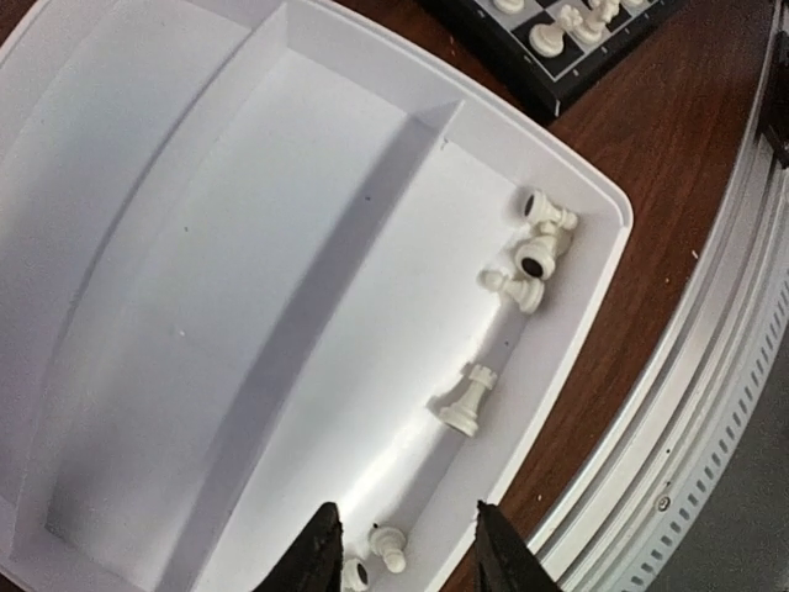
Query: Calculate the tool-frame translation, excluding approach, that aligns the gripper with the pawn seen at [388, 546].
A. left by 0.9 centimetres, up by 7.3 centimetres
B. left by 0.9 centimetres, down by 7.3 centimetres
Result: B
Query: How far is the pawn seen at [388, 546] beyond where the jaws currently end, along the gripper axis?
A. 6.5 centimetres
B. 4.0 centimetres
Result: B
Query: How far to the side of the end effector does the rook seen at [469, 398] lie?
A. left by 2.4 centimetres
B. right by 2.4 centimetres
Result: B
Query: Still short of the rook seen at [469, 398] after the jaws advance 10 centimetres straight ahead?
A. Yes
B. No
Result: B
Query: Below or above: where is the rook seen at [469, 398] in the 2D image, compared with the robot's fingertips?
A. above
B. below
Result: A
